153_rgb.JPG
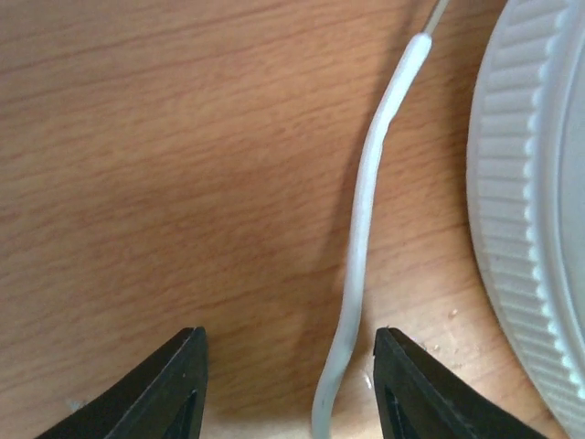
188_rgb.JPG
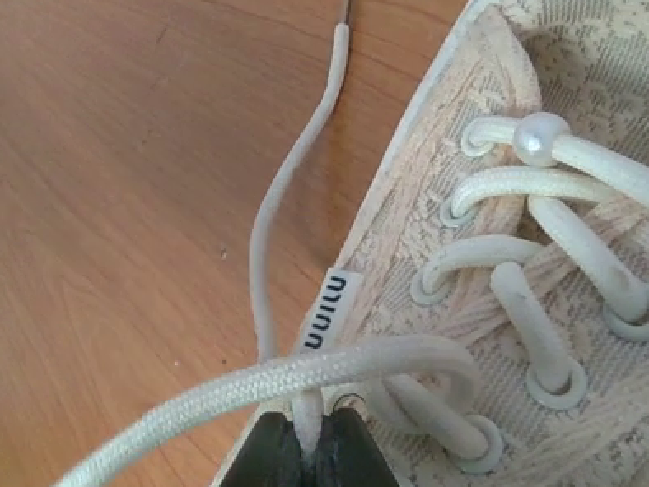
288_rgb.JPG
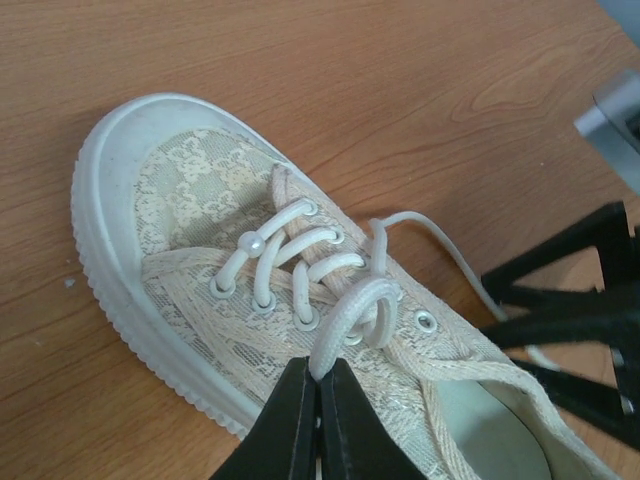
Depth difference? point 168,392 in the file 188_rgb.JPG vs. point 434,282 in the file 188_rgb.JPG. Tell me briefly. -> Roughly 14.2 centimetres.
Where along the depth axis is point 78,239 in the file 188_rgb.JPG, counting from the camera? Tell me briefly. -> Approximately 33.7 centimetres.
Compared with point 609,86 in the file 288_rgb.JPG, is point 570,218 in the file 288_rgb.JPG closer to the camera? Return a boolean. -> False
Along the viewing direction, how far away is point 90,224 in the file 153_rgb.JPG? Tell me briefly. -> 9.5 centimetres from the camera.
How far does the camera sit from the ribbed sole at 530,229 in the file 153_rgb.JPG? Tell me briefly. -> The depth is 8.3 centimetres.
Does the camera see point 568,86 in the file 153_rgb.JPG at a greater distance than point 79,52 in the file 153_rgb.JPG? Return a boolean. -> False
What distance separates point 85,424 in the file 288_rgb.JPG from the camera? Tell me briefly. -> Roughly 14.9 centimetres from the viewpoint.
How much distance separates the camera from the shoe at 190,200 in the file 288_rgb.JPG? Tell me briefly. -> It's about 15.1 centimetres away.
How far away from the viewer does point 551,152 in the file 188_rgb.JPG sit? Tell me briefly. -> Close to 11.0 centimetres.
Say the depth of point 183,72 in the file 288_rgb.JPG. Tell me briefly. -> Its depth is about 22.5 centimetres.
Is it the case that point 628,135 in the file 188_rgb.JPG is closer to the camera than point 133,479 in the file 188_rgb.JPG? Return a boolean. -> True
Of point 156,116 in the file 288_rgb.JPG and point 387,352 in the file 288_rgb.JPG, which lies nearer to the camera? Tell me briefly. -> That would be point 387,352 in the file 288_rgb.JPG.
